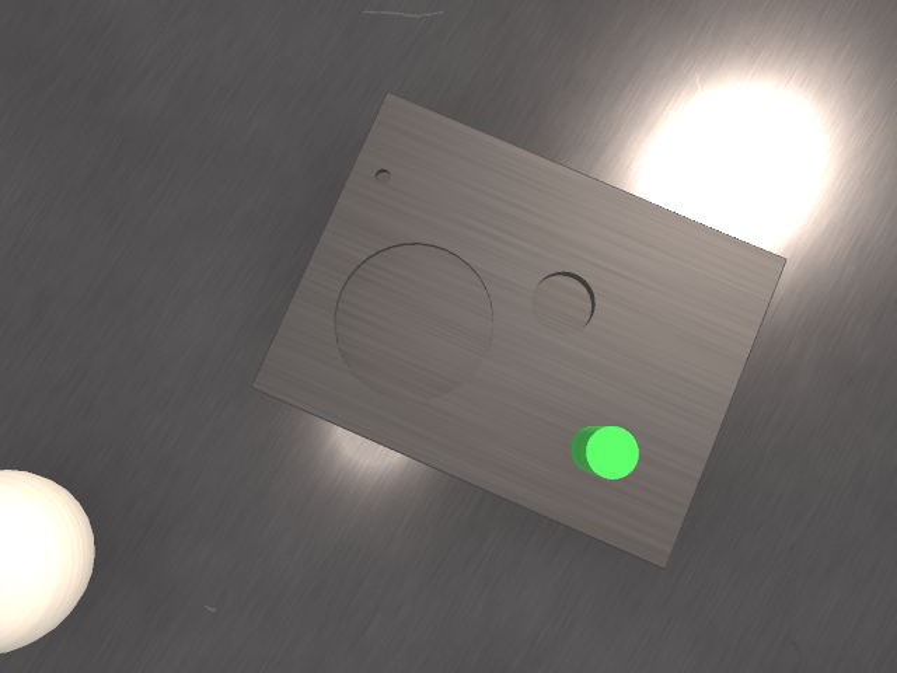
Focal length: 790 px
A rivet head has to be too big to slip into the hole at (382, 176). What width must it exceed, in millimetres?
5
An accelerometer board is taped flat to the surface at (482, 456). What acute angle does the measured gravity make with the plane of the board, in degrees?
90
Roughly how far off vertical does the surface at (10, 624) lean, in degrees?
40
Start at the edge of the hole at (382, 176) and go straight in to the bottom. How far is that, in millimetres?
3
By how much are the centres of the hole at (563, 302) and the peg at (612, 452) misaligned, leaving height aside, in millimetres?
47
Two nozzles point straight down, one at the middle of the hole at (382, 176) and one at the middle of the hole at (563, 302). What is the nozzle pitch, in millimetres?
71
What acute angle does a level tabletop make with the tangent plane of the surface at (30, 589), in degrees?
50
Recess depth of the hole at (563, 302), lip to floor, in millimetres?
7
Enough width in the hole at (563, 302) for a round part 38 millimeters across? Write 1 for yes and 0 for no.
0
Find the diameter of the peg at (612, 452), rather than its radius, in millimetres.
14
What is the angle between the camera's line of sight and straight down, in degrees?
6
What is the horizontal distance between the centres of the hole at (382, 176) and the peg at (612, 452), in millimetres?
110
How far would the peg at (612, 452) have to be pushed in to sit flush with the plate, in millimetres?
28
